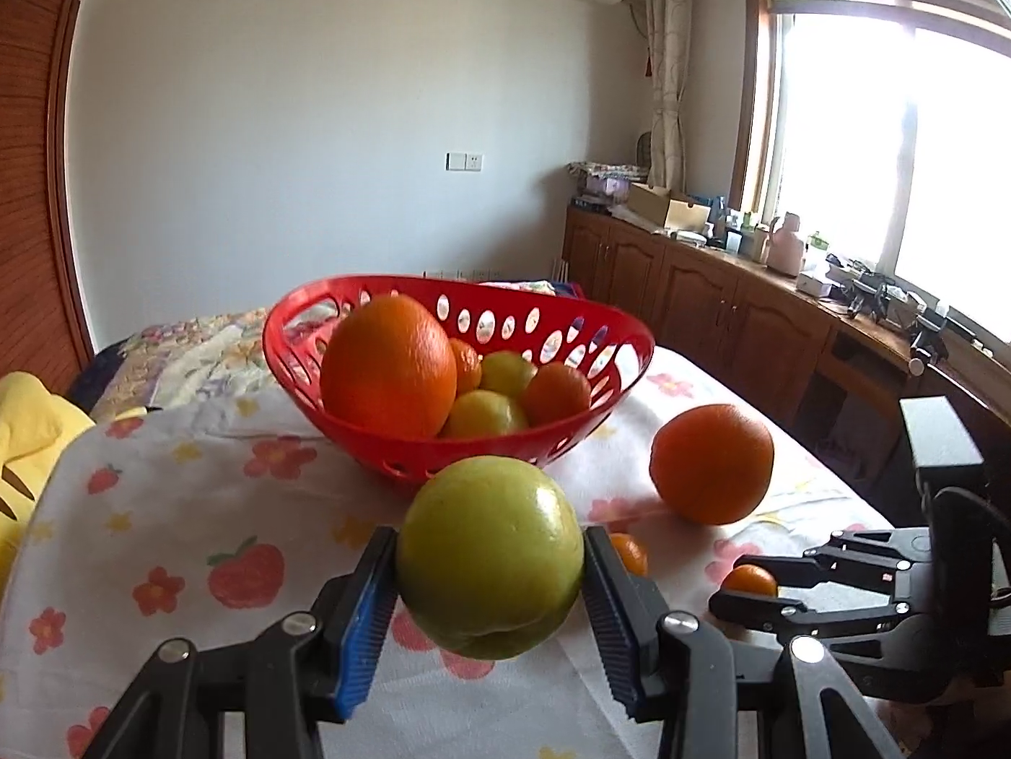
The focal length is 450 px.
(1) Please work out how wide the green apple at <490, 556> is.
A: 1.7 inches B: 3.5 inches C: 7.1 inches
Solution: A: 1.7 inches
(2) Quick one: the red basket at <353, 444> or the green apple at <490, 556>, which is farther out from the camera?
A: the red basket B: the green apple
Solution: A: the red basket
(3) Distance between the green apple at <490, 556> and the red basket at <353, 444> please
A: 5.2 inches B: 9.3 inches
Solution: A: 5.2 inches
